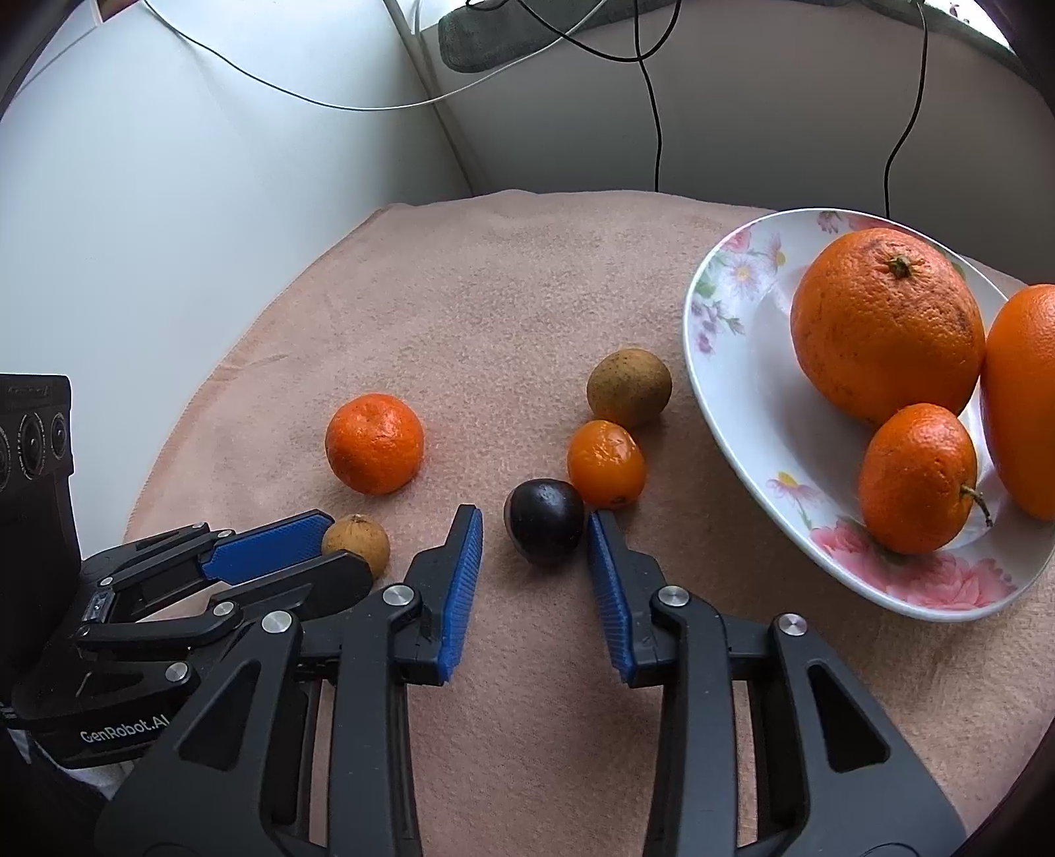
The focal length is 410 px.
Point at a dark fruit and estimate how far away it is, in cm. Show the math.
Position in the image: (544, 516)
Endpoints: (504, 522), (583, 522)
Size in pixels = 583 - 504 = 79 px
True size ≈ 2.3 cm
Depth = focal length · true size / size in pixels = 410 · 2.3 / 79 = 11.9 cm
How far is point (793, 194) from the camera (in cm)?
27.9
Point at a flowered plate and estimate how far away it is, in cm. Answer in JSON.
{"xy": [789, 444], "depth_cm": 10.5}
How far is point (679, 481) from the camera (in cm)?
12.6
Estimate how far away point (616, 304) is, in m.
0.185
